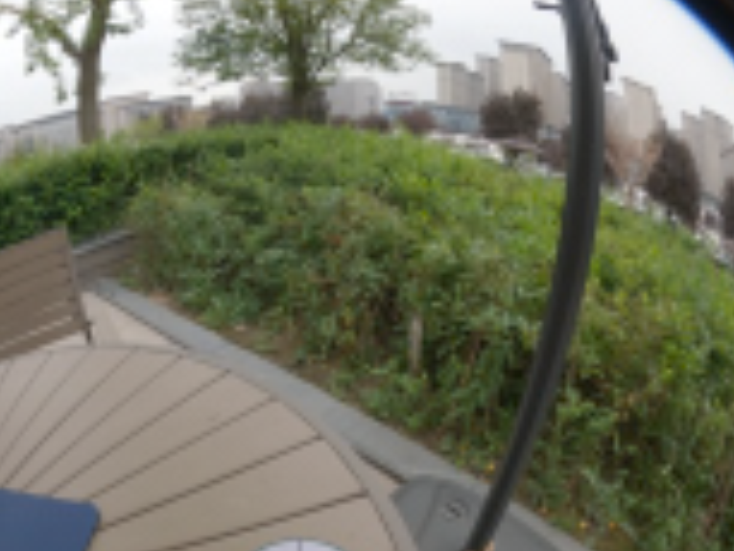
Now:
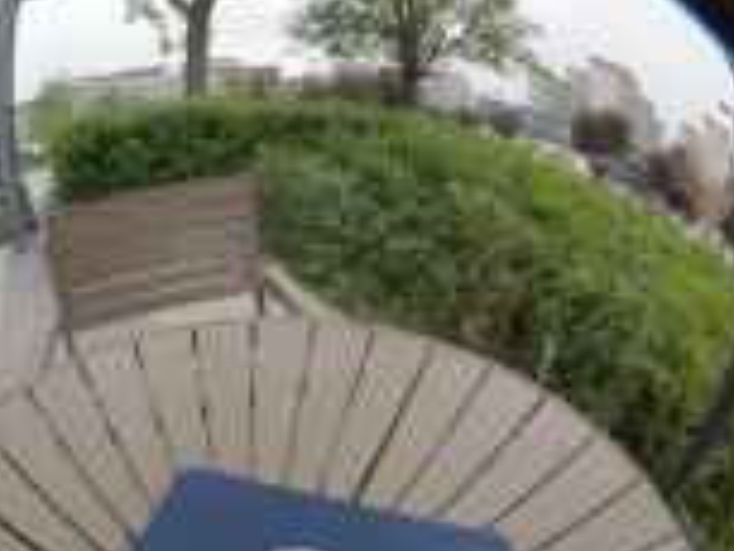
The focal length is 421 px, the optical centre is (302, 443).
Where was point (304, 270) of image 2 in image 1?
[184, 299]
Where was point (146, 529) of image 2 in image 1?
out of view
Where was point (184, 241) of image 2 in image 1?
[18, 296]
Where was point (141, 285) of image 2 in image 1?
out of view
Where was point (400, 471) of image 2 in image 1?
[45, 461]
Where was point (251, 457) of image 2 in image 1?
out of view
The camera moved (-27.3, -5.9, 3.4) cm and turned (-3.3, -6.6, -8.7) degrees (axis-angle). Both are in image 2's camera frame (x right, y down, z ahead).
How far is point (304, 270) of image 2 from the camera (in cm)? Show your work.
Same point in image 1: (184, 299)
Lens distortion: too large to triangulate
Depth ≈ 215.7 cm
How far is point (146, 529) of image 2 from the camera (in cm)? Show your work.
Same point in image 1: out of view, so can't triangulate
Depth ≈ 27.6 cm
